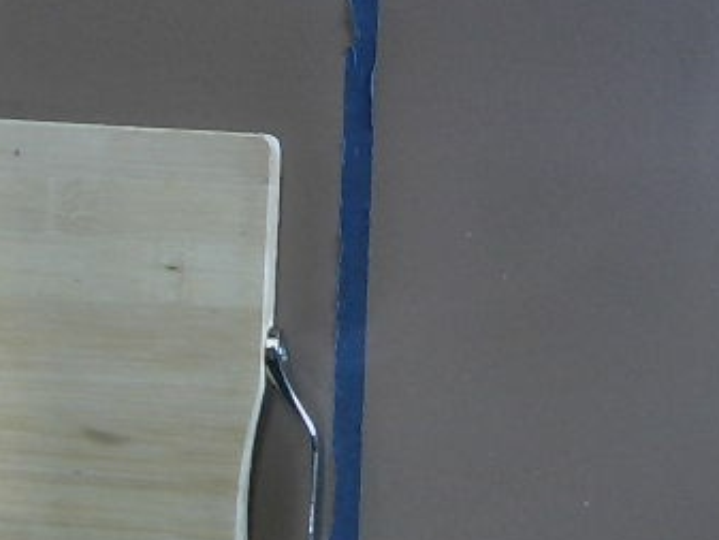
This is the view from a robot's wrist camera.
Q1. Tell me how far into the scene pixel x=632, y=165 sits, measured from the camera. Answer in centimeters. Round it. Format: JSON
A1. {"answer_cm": 31}

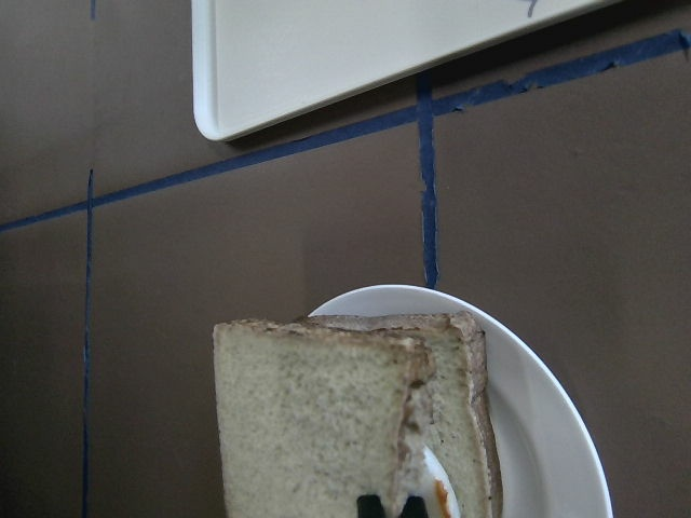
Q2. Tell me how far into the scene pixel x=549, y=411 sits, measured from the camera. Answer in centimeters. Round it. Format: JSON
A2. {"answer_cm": 22}

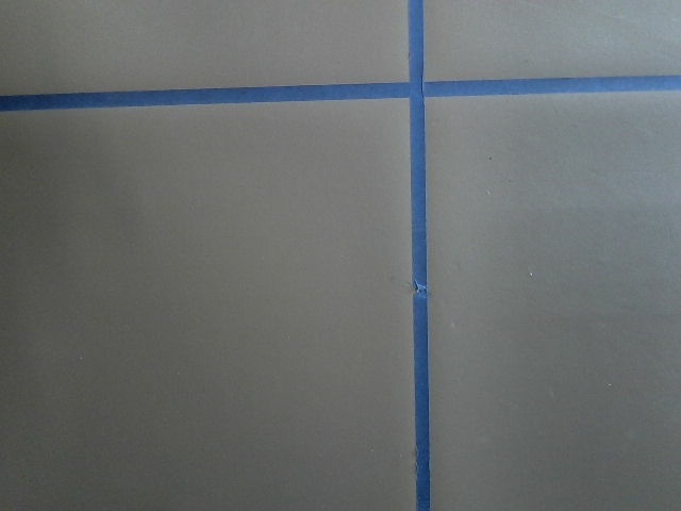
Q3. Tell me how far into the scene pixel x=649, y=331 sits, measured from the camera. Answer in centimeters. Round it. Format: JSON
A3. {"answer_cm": 35}

